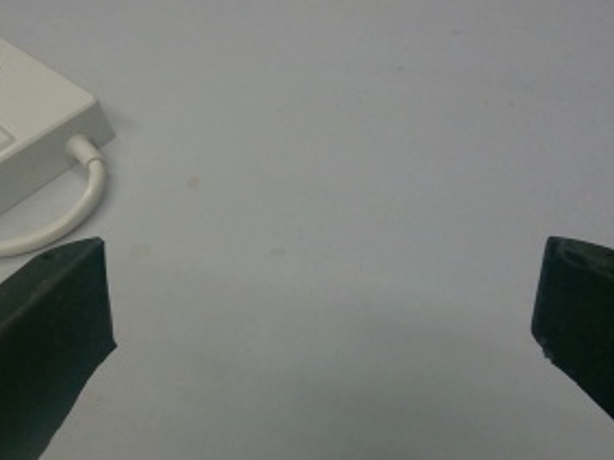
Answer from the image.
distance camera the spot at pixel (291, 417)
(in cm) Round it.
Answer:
around 15 cm
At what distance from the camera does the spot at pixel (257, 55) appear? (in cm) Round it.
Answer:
around 29 cm
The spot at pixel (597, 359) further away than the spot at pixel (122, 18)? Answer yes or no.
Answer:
no
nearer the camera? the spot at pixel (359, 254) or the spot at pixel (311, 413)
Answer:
the spot at pixel (311, 413)
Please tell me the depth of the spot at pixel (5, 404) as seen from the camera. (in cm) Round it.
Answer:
around 6 cm
